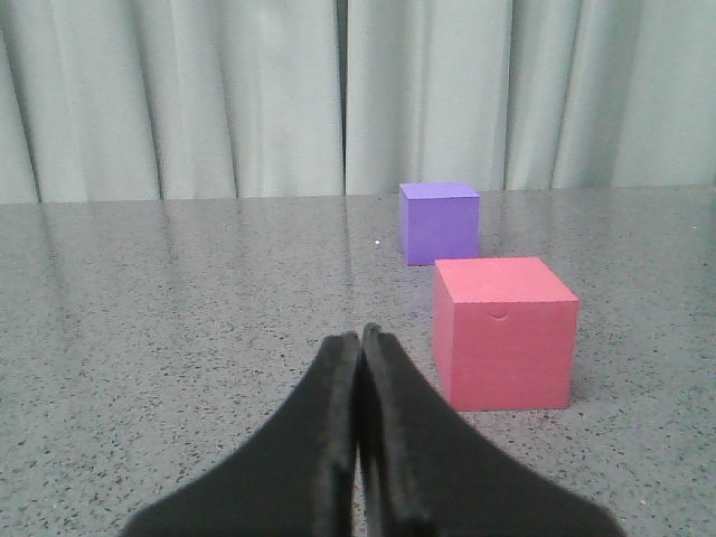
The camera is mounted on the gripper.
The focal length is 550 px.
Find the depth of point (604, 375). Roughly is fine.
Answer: 12 inches
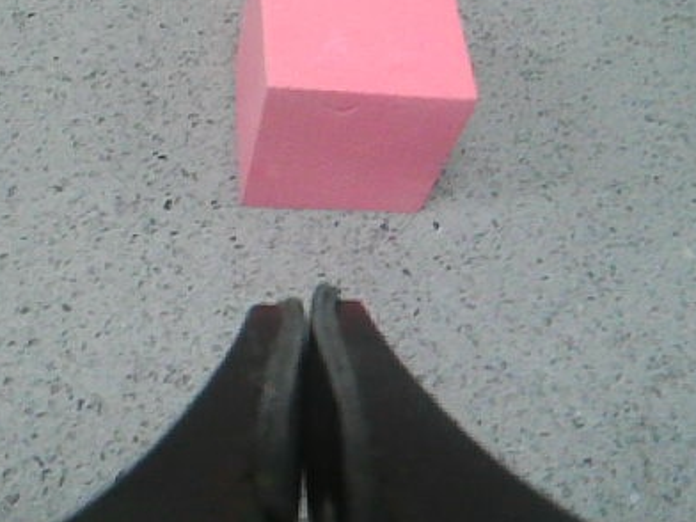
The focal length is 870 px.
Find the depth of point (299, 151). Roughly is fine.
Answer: 10 inches
